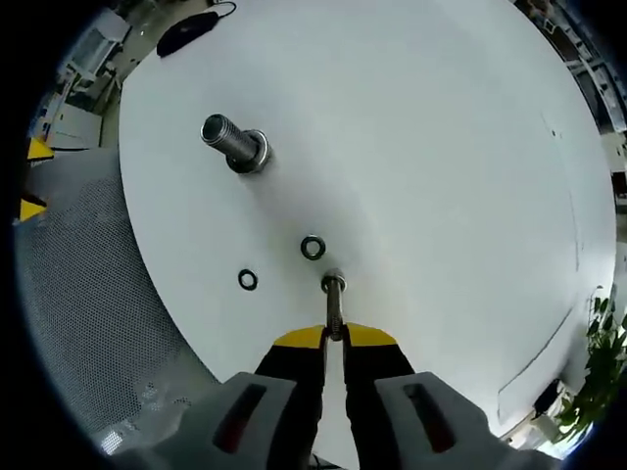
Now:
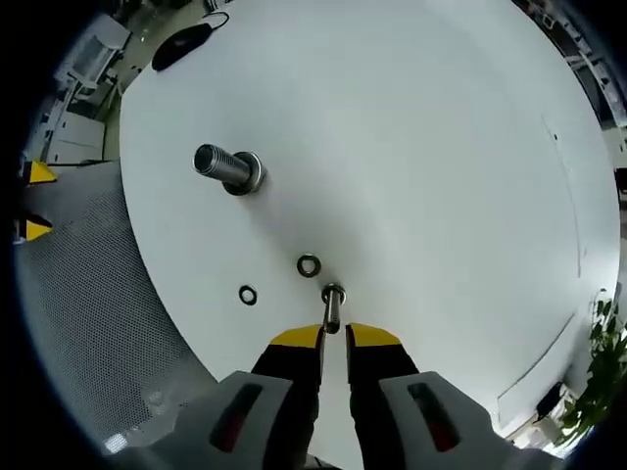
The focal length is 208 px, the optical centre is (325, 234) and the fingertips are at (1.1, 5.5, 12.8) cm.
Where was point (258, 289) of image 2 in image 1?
[258, 273]
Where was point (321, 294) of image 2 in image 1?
[321, 283]
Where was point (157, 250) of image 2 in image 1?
[154, 233]
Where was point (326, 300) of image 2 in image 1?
[327, 290]
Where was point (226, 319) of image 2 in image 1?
[224, 307]
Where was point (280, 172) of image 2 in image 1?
[286, 153]
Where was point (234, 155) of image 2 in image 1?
[242, 131]
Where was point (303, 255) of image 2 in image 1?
[307, 236]
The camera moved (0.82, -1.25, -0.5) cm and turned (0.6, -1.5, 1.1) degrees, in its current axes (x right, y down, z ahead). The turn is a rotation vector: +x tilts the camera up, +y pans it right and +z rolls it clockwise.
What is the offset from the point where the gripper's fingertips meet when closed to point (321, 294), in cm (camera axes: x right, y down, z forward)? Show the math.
In image 1: (321, 283)
Lens distortion: small
Corrected for the turn = (321, 283) rotated by (-0.6, 1.5, -1.1) degrees = (327, 285)
Disparity in y = 285 - 294 = -9 px, too small to triangulate
Depth ≈ 16.8 cm
Right of the camera ≈ -0.3 cm
Down from the camera ≈ 5.0 cm
From the fingertips = (right, down, depth) - fingertips = (-0.3, 5.0, 16.8) - (1.1, 5.5, 12.8) = (-1.4, -0.5, 4.0) cm
Between the fingers? no
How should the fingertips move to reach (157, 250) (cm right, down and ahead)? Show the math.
In image 1: (154, 233)
Lens distortion: too large to triangulate
Depth ≈ 18.0 cm
Right of the camera ≈ -19.4 cm
Down from the camera ≈ 1.8 cm
From the fingertips = (right, down, depth) - fingertips = (-19.4, 1.8, 18.0) - (1.1, 5.5, 12.8) = (-20.5, -3.7, 5.2) cm
Between the fingers? no
